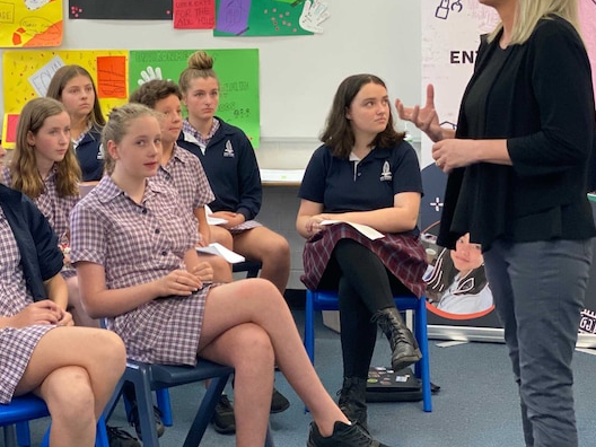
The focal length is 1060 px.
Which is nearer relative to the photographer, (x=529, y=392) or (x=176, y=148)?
(x=529, y=392)

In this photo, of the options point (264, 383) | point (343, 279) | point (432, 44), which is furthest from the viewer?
point (432, 44)

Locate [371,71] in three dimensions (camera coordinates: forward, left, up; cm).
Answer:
(491, -34, 70)

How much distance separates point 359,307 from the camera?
347cm

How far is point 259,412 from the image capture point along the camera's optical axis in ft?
8.60

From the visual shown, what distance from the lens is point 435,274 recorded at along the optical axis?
4535 millimetres

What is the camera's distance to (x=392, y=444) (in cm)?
329

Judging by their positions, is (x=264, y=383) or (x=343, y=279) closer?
(x=264, y=383)

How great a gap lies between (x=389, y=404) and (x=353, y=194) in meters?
0.74

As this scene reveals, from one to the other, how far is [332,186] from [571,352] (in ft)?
5.44

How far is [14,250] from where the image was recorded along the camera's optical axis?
8.22ft

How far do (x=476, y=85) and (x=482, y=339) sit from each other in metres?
2.44

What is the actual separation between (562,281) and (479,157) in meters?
0.29

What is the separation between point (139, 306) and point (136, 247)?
0.53 feet

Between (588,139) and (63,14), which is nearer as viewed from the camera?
(588,139)

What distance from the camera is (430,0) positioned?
4401mm

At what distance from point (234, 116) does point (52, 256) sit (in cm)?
248

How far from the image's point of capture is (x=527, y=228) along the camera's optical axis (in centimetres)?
211

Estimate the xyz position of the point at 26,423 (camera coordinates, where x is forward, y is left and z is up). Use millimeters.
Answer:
(3234, 838, -619)

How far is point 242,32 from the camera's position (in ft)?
16.2

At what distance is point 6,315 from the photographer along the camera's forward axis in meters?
2.46

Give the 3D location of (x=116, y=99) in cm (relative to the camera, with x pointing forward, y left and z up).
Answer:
(503, 87, 59)

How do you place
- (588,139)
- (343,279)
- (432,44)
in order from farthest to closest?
(432,44) → (343,279) → (588,139)
